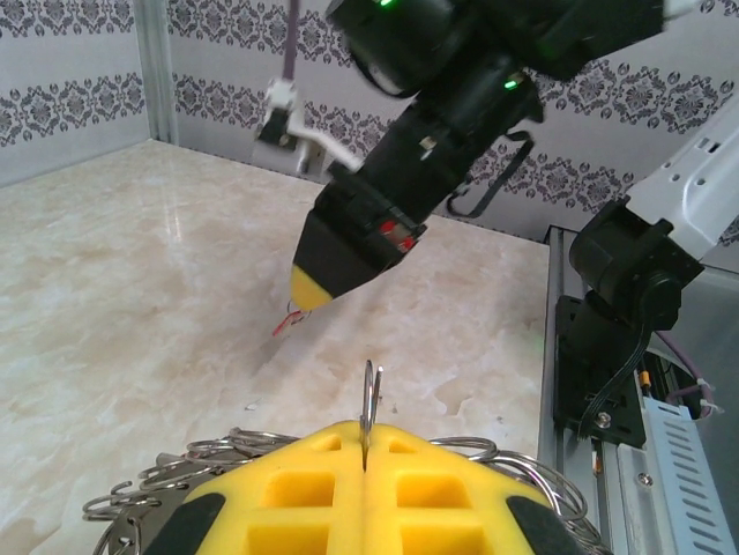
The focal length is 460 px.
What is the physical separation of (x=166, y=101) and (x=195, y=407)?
27.62 inches

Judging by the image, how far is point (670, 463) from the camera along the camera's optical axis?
1.159 feet

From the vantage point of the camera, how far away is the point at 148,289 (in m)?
0.46

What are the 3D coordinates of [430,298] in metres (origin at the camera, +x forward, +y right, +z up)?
(0.504, 0.076, -0.019)

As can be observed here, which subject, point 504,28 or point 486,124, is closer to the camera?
point 504,28

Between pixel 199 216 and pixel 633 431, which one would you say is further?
pixel 199 216

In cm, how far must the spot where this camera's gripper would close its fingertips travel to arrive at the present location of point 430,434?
27.4

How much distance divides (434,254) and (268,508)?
1.776 ft

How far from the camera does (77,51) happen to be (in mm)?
686

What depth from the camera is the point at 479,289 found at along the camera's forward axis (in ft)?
1.74

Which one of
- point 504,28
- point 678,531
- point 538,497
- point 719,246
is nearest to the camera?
point 538,497

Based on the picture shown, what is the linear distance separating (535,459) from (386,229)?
220 mm

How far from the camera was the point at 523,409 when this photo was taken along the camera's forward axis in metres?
0.38

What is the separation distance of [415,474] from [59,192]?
2.273 ft

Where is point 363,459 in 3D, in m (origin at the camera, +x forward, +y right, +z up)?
(0.075, 0.000, -0.030)

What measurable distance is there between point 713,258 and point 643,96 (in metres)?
0.25

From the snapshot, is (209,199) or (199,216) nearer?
(199,216)

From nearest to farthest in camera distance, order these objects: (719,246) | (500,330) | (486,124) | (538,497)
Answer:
(538,497)
(486,124)
(500,330)
(719,246)

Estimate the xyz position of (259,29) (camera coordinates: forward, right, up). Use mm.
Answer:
(727, -166, 406)

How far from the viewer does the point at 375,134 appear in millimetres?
741

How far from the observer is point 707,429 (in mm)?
387

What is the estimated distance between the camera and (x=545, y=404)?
1.283 ft

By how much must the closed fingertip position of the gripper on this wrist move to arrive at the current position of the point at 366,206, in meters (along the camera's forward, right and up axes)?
(0.163, 0.002, 0.076)

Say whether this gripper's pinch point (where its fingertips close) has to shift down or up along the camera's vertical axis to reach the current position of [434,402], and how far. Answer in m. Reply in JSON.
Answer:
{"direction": "down", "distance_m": 0.066}

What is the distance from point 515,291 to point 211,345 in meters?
0.34

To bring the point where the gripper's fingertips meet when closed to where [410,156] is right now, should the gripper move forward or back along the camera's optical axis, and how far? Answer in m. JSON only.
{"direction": "forward", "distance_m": 0.171}

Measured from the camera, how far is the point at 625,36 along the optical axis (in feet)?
0.75
